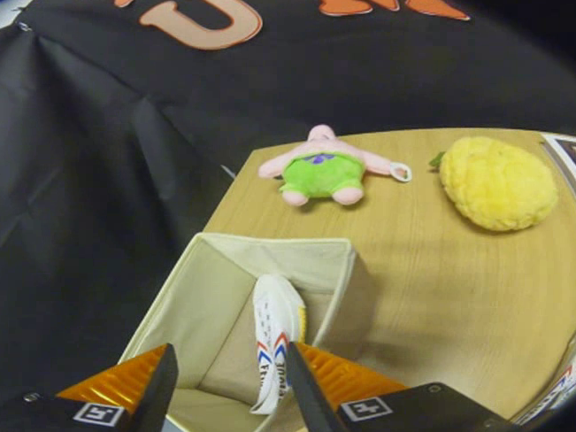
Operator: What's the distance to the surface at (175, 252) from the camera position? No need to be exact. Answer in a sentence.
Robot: The surface at (175, 252) lies at roughly 112 cm from the camera.
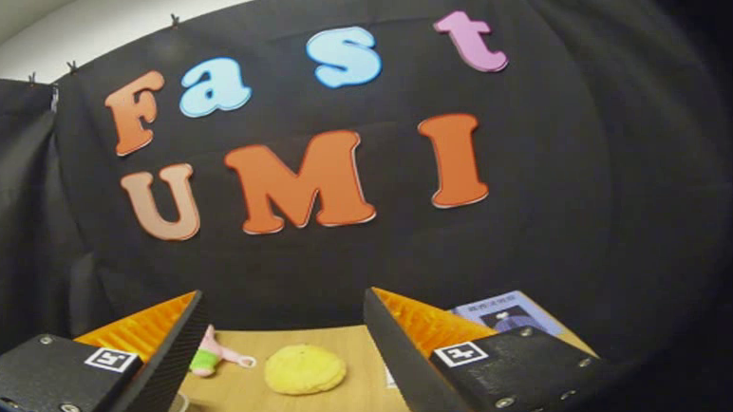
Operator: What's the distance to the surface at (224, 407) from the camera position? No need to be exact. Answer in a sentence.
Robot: The surface at (224, 407) lies at roughly 52 cm from the camera.
